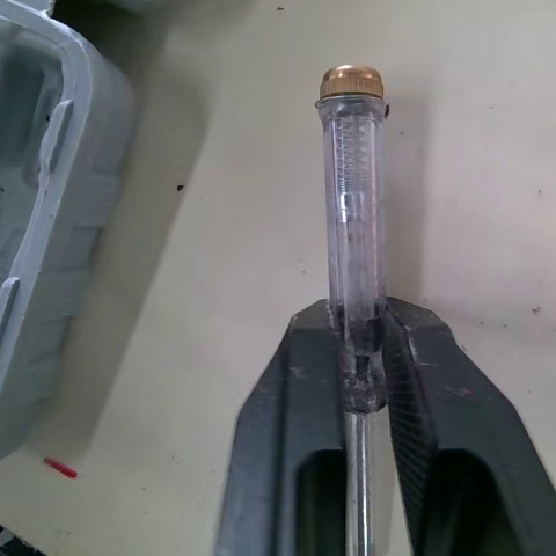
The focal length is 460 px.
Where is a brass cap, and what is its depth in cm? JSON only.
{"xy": [364, 80], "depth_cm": 8.9}
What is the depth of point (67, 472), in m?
0.134
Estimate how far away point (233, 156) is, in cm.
11.1
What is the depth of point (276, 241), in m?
0.110
